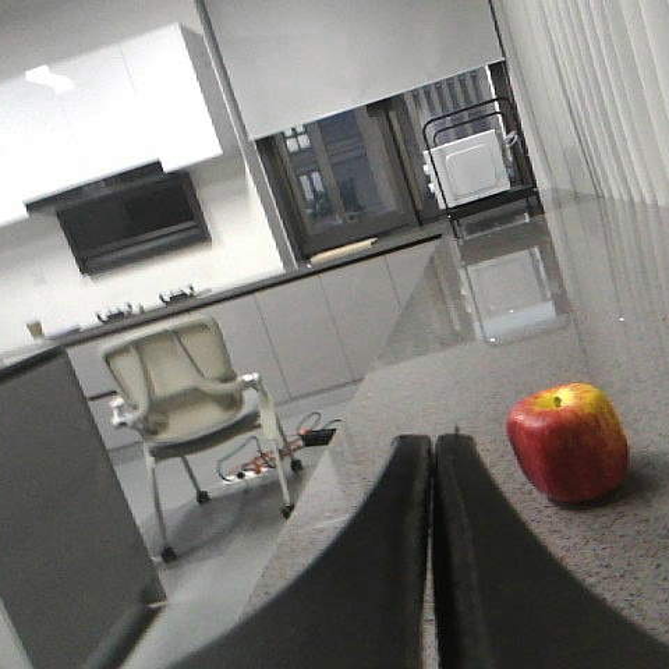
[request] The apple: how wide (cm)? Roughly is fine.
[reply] 7
